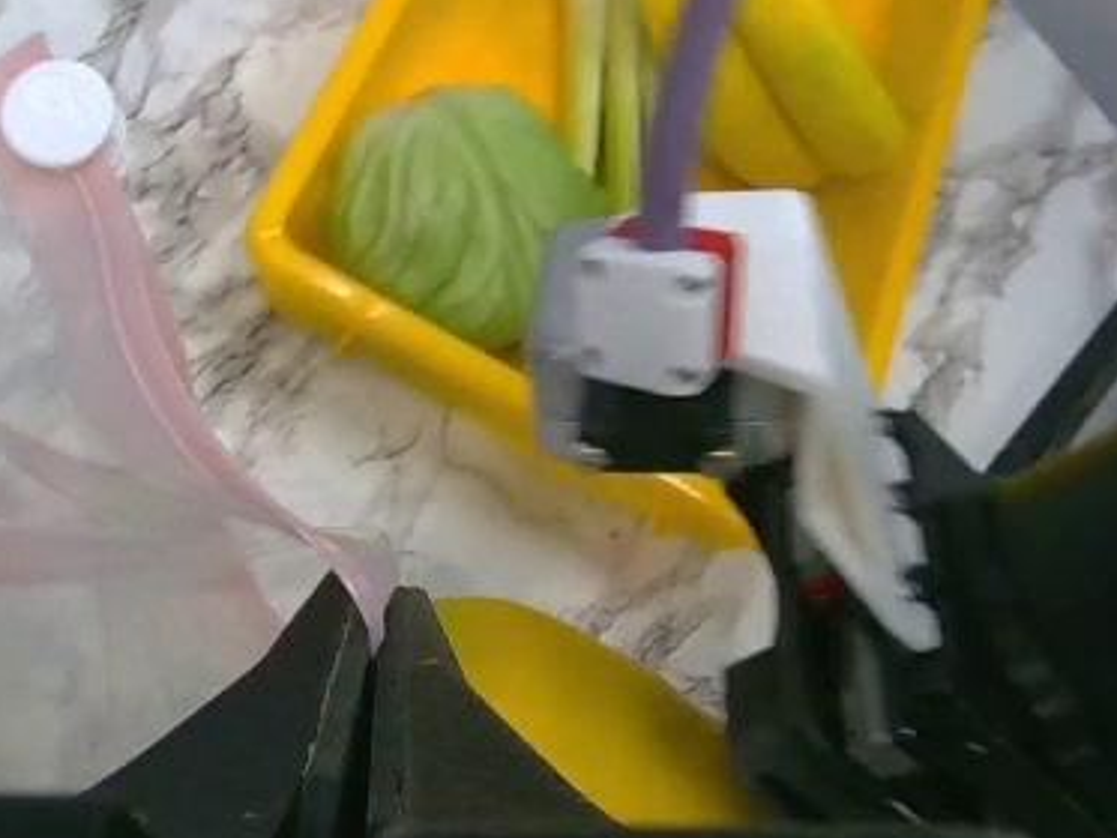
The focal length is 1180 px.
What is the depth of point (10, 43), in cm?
44.5
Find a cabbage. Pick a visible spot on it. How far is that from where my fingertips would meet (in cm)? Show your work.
Where the fingertips would meet: pixel (370, 617), depth ≈ 14.9 cm
Cabbage: pixel (456, 184), depth ≈ 39.2 cm
Ahead = object depth - fingertip depth = 39.2 - 14.9 = 24.3 cm
Right of the fingertips ≈ 1.8 cm
Down from the fingertips ≈ -11.4 cm
Total distance = sqrt(ahead^2 + right^2 + down^2) = sqrt(24.3^2 + 1.8^2 + (-11.4)^2) = 26.9 cm
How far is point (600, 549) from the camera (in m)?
0.475
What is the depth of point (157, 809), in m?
0.077
